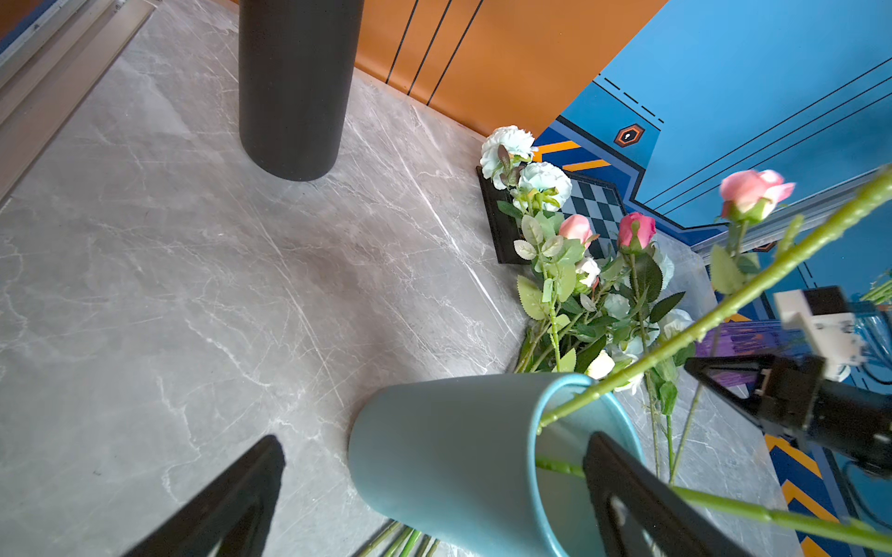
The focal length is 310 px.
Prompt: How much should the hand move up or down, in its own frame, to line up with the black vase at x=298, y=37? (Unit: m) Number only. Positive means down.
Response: -0.13

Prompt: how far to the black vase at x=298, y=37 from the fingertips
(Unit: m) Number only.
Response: 0.26

